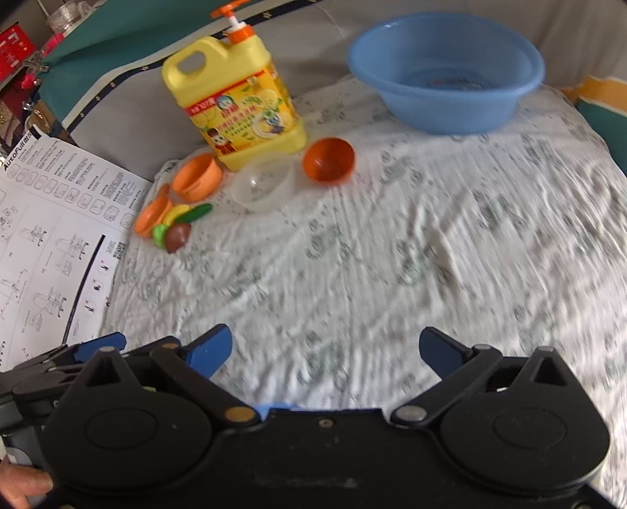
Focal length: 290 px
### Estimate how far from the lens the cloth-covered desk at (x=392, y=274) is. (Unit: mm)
272 mm

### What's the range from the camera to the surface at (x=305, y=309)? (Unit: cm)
28.4 cm

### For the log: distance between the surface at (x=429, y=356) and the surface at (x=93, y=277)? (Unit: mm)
625 mm

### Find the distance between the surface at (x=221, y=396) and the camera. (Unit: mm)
61 mm

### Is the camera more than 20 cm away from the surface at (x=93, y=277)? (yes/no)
yes

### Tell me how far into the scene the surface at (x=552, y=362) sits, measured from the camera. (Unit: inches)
2.6 in

